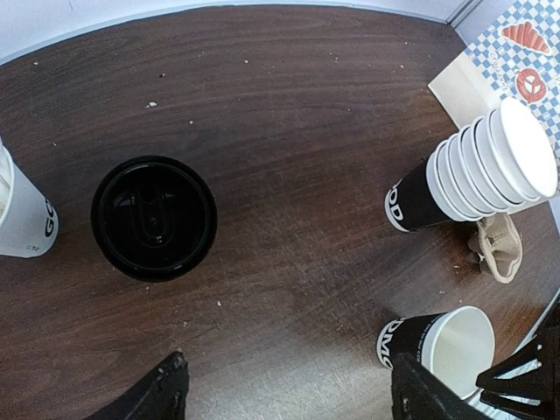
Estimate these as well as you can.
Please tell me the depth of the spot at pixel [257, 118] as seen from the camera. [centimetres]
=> Estimated at 33.7 centimetres.
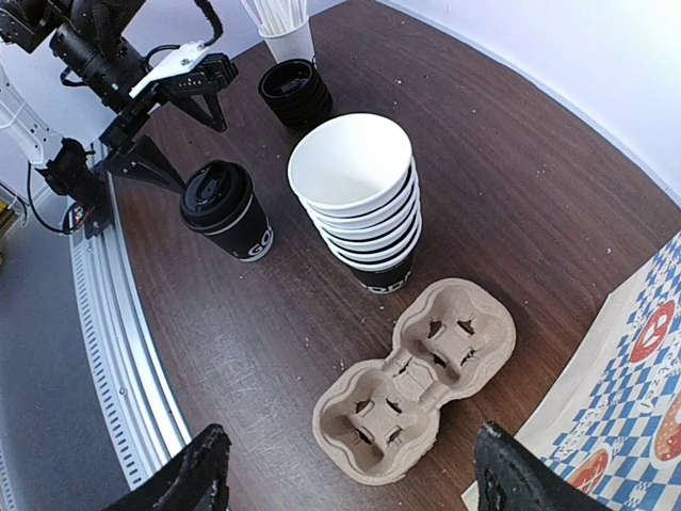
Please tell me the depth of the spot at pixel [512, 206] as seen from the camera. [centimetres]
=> Estimated at 41.4 centimetres.
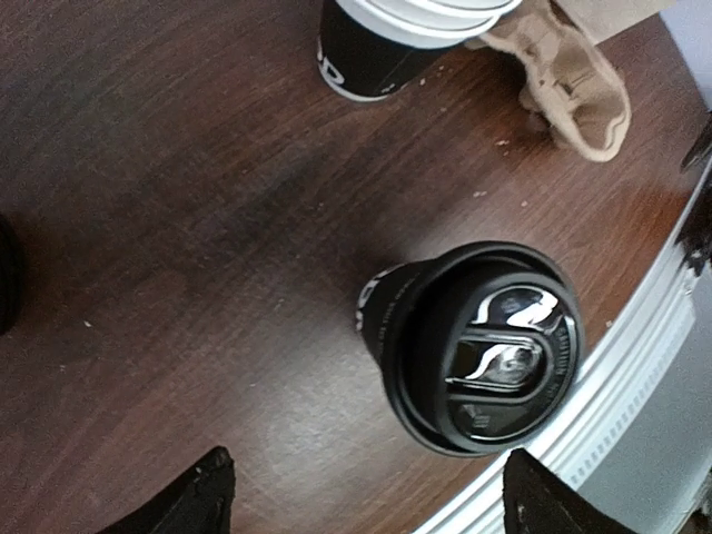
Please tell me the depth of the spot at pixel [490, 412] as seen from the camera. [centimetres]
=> Estimated at 12.5 centimetres.
